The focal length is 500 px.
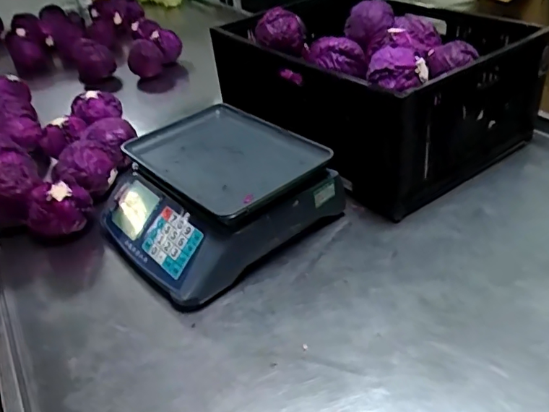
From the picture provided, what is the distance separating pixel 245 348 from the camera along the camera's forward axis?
2.244 ft

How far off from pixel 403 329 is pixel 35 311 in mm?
559

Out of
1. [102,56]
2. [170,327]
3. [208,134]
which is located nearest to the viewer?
[170,327]

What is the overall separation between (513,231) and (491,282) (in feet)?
0.430

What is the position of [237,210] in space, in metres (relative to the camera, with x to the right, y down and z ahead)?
(-0.055, 0.007, 0.730)

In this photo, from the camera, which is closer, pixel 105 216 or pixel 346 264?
pixel 346 264

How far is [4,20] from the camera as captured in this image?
1660mm

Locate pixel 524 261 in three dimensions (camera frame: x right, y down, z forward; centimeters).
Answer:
(38.4, 8.5, 76.1)

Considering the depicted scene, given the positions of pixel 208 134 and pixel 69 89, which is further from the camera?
pixel 69 89

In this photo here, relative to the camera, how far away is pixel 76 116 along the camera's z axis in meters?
1.135

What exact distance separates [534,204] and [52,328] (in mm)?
833

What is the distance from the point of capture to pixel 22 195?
86.9cm

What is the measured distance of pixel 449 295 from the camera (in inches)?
29.01

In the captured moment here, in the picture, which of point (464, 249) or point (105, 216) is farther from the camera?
point (105, 216)

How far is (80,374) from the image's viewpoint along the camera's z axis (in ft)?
2.182

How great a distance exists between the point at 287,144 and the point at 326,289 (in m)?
0.253

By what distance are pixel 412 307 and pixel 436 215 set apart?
22.2 cm

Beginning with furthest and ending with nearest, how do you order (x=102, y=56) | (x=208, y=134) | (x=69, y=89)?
(x=69, y=89) → (x=102, y=56) → (x=208, y=134)

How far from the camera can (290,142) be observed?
0.852 m

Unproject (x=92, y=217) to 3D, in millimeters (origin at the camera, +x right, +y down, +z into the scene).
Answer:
(-336, 21, 917)

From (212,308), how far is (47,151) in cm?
60.0

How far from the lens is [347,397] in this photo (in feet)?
1.978

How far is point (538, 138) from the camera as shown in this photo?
3.431 feet
